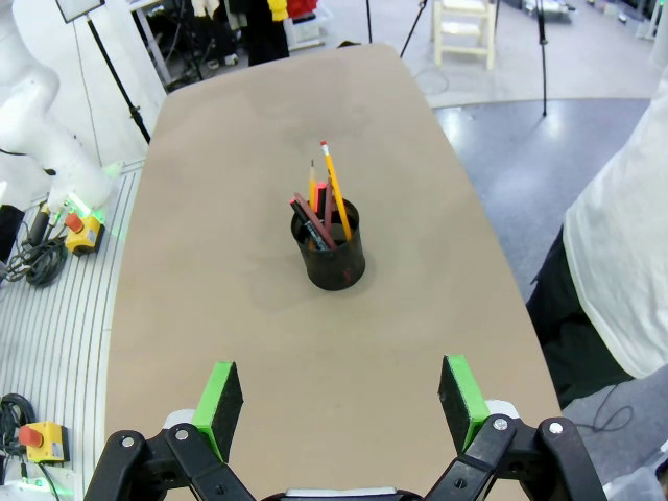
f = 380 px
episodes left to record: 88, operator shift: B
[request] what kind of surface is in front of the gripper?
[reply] It's a plain tan tabletop with rounded corners.
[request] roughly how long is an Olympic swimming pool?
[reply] An Olympic swimming pool is 50 metres long.
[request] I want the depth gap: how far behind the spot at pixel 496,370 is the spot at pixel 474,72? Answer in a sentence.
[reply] From the camera, the spot at pixel 474,72 is more distant than the spot at pixel 496,370 by 1.884 m.
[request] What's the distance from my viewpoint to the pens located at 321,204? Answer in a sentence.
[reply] The pens located at 321,204 have a depth from the camera of 0.458 m.
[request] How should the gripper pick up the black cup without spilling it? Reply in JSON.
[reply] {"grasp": "close on opposite sides of the outer wall", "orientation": "keep upright", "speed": "slow", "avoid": "hitting the items sticking out of the top"}
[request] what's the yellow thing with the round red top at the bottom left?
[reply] an emergency stop button
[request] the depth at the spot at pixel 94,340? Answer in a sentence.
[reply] The spot at pixel 94,340 has a depth from the camera of 0.663 m.
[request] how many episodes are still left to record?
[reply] There are 88 episodes left to record.
